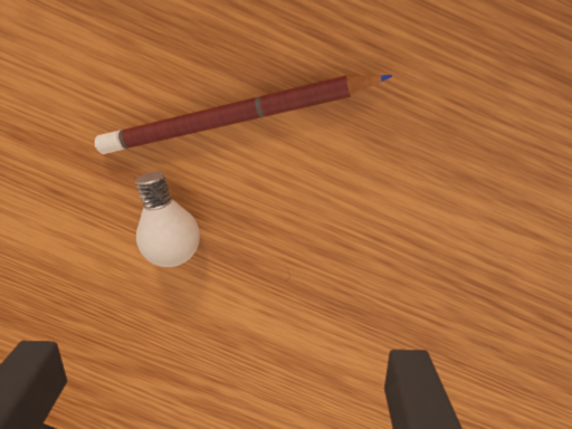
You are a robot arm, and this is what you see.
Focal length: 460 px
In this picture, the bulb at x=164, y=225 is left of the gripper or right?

Left.

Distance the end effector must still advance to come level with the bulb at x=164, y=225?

Approx. 7.6 cm.

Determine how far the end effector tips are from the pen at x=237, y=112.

Approx. 9.5 cm.

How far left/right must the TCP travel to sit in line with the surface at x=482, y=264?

9.6 cm right.

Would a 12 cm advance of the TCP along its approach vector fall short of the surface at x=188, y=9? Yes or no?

No.

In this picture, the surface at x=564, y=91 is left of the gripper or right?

Right.

